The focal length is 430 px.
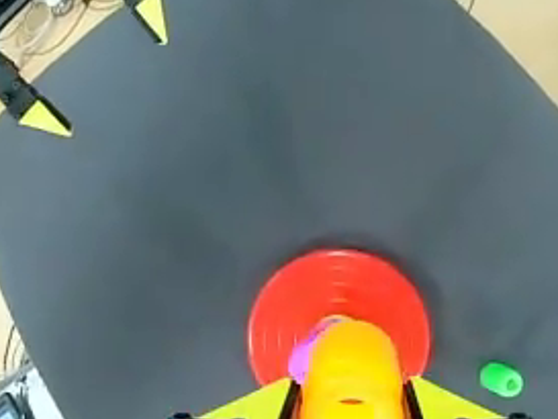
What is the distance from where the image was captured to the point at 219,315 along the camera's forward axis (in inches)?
16.65

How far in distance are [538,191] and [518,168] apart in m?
0.03

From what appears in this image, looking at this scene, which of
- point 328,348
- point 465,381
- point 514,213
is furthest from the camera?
point 514,213

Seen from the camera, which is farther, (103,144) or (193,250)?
(103,144)

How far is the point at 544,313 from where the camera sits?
36.5 centimetres

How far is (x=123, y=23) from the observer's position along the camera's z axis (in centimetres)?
53.4

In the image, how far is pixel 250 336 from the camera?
394 mm

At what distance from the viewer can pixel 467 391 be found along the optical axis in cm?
36.3

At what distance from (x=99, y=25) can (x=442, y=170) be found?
0.50 meters

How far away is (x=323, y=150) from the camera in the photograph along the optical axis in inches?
17.40

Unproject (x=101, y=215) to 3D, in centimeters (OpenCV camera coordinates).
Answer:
(-20.8, 0.5, 47.3)

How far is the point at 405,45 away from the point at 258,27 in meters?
0.18

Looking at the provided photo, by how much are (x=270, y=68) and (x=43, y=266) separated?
360 mm

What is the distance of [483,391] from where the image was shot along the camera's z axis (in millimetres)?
360

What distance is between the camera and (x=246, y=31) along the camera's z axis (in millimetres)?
493

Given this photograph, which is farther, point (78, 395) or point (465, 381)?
point (78, 395)

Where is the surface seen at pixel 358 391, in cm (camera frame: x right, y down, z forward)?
(1.9, 4.7, 10.3)

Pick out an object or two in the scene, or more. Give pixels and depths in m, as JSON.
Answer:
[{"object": "orange cylinder", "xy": [350, 393], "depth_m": 0.103}, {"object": "green cylinder", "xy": [499, 377], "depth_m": 0.327}]
